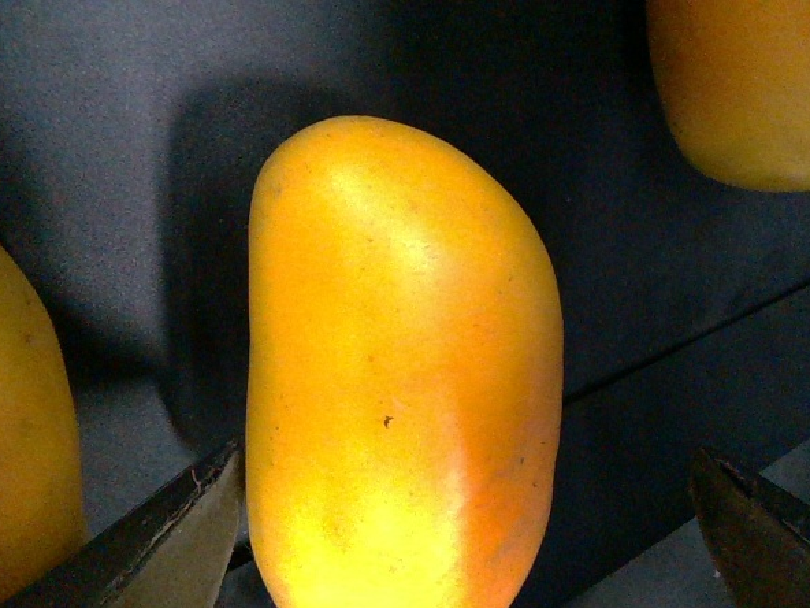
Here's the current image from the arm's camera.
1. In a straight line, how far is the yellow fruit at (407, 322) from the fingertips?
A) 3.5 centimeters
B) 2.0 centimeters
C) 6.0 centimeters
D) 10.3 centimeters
A)
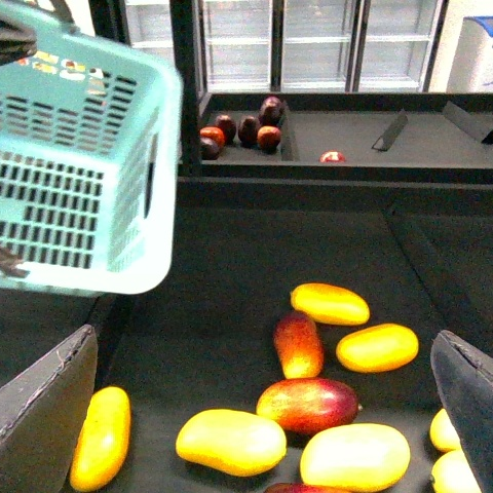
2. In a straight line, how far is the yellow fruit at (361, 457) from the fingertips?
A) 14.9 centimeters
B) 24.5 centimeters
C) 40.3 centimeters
C)
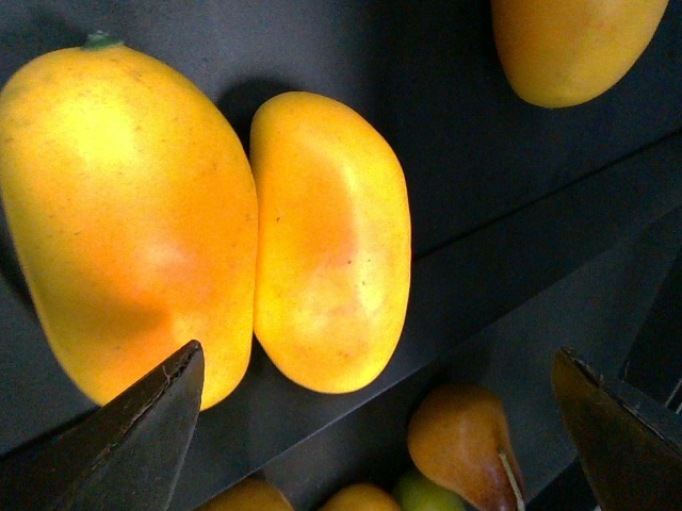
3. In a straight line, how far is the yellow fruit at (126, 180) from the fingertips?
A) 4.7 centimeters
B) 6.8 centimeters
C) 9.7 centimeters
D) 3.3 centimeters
B)
